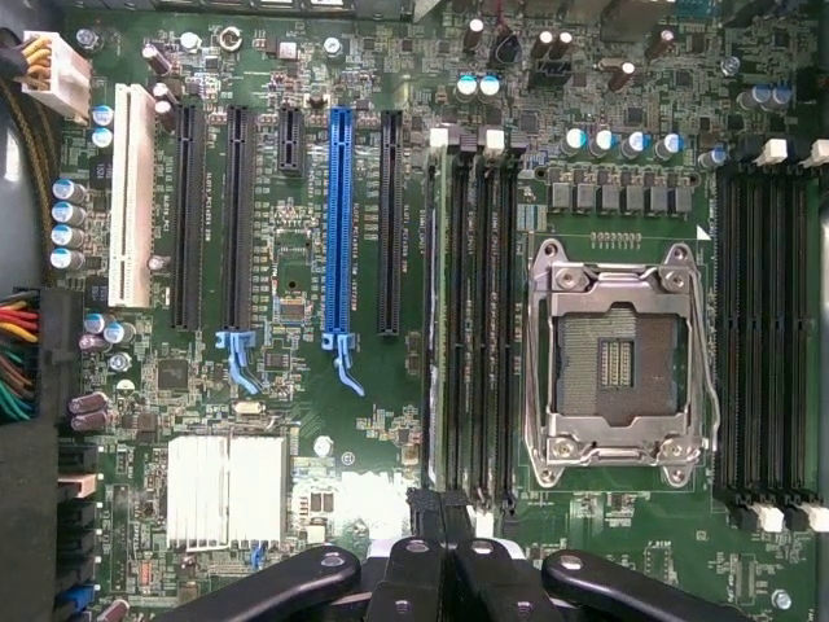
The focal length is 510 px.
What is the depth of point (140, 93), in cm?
19.6
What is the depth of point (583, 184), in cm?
21.0
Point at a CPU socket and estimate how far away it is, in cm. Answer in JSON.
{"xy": [617, 372], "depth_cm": 21.4}
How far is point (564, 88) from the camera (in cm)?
21.7
